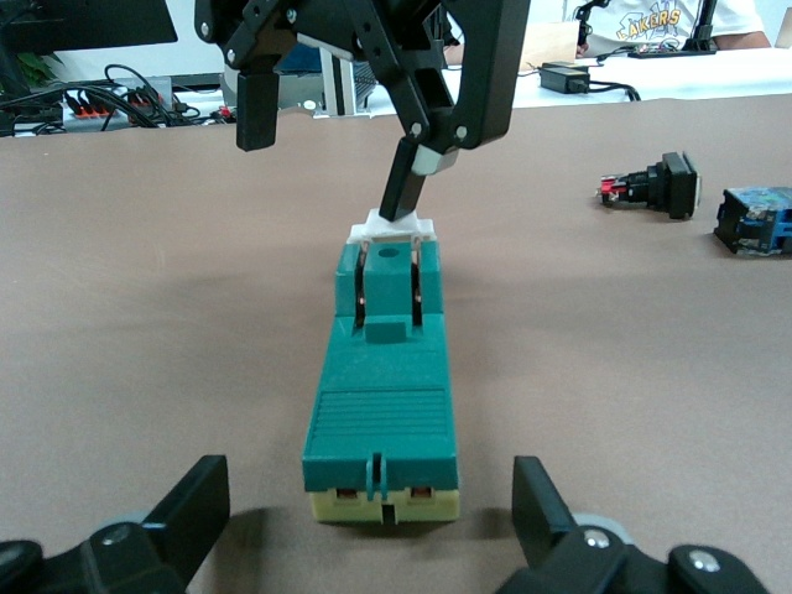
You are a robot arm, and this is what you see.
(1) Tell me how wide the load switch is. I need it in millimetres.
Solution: 42 mm.
